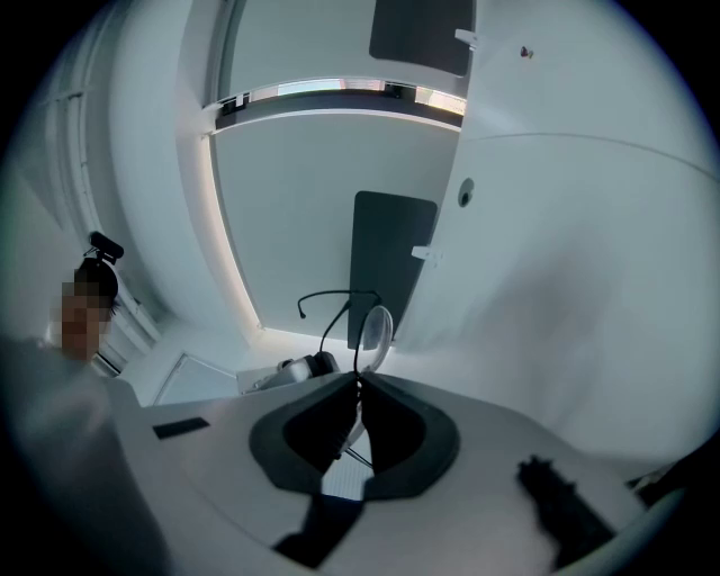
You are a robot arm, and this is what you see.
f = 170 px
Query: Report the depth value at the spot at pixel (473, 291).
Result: 0.294 meters
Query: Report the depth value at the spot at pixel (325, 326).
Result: 1.049 meters
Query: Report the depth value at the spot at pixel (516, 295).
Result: 0.188 meters
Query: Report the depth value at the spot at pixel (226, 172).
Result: 0.539 meters
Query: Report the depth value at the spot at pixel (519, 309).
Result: 0.180 meters
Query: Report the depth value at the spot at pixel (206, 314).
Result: 0.877 meters
